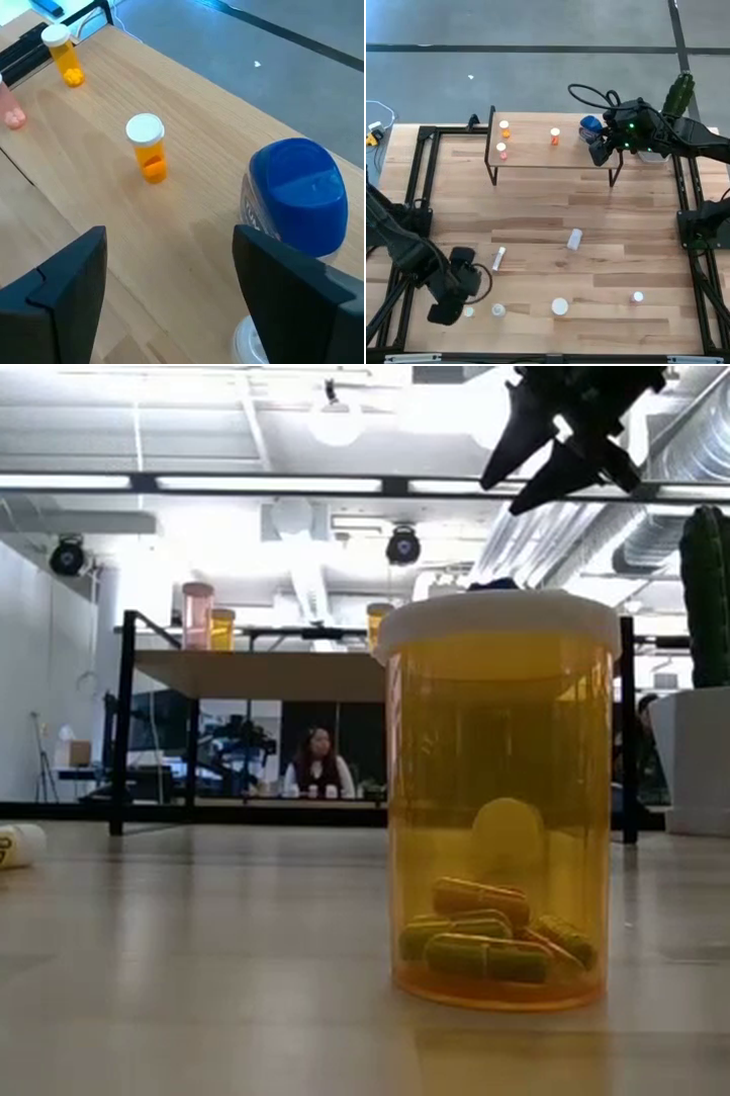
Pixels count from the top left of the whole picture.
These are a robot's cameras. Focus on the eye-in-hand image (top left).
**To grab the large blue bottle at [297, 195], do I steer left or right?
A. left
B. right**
B

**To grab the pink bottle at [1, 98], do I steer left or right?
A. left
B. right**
A

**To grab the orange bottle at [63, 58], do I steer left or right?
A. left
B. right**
A

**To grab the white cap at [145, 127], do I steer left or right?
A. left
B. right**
A

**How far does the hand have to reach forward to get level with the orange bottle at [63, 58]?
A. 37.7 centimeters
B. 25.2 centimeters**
B

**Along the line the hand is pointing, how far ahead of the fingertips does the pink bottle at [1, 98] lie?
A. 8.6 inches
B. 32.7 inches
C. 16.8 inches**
A

